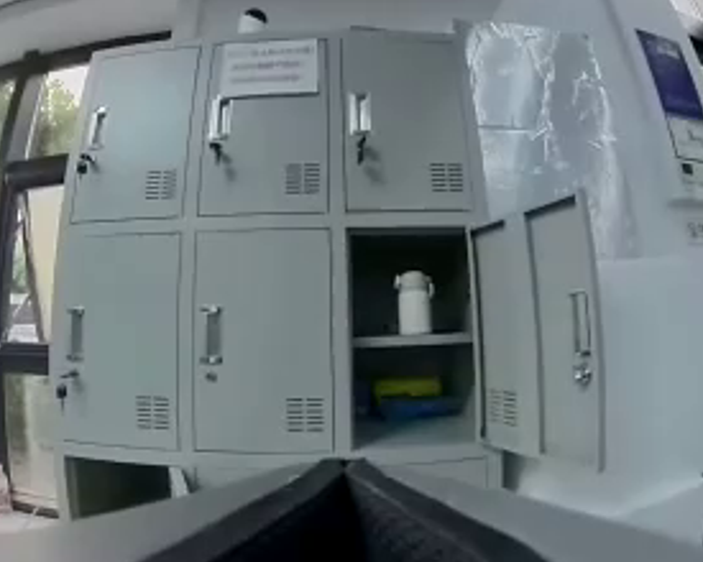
How far from the camera would you say the cup at pixel <412, 302> is?
Answer:
approximately 0.792 metres
How far from the camera would you say pixel <118, 376> is?
Answer:
approximately 0.667 metres
How far from the camera would you say pixel <676, 397> is?
Answer:
approximately 0.655 metres
How far from the camera would you say pixel <612, 95> is?
Answer:
approximately 1.319 metres
How far from the camera would you say pixel <665, 241> is?
Answer:
approximately 1.266 metres
How far from the camera would you say pixel <474, 88> is?
Answer:
approximately 0.814 metres
